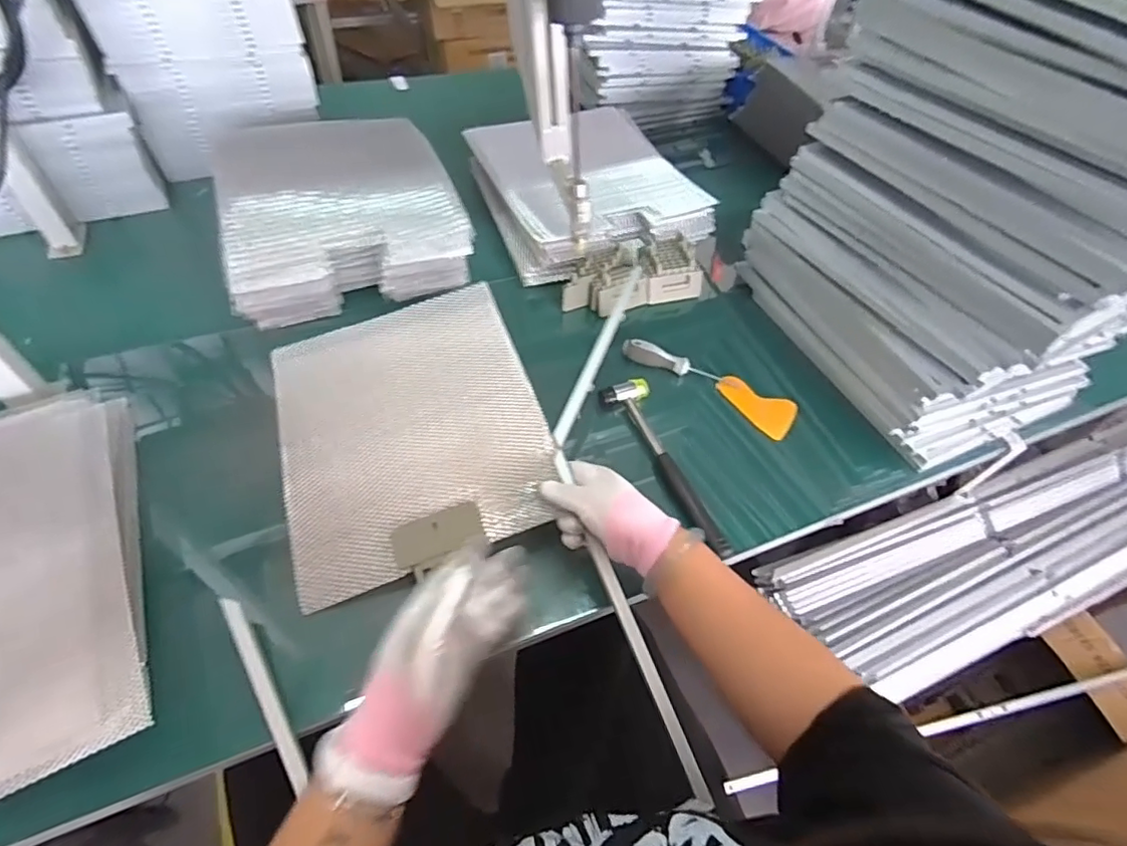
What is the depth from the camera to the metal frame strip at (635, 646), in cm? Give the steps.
Edges: (556, 454), (707, 807)
Physical size parallel to the image plane ≈ 35.4 cm
Size in pixels = √((707 - 556)² + (807 - 454)²) = 384 px
Focal length ≈ 570 px
Depth = focal length · physical size / size in pixels = 570 · 35.4 / 384 = 52.5 cm
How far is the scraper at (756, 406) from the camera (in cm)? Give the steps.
Edges: (715, 386), (793, 425)
Physical size parallel to the image plane ≈ 11.2 cm
Size in pixels = √((793 - 715)² + (425 - 386)²) = 87 px
Depth = focal length · physical size / size in pixels = 570 · 11.2 / 87 = 73.4 cm
